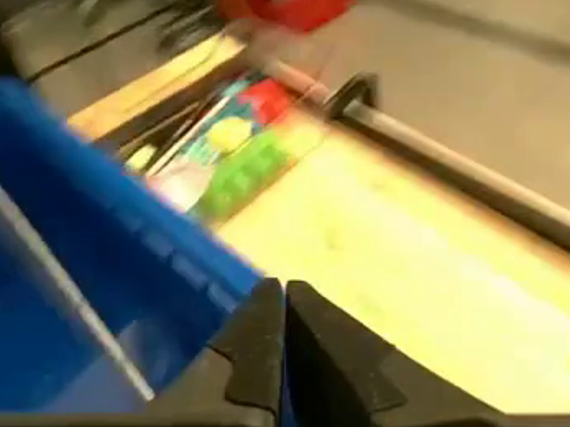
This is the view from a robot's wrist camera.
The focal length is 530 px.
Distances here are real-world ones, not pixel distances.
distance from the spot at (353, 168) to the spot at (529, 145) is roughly 1.31 m
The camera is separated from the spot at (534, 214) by 0.52 m.
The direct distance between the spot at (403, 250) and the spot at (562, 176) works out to 1.30 m.
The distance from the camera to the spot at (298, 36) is 2.37 m.
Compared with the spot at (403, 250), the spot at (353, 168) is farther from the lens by 0.09 m.
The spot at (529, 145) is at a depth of 1.72 m.
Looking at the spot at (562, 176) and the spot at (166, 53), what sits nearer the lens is the spot at (562, 176).
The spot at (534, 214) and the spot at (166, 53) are 2.26 m apart.
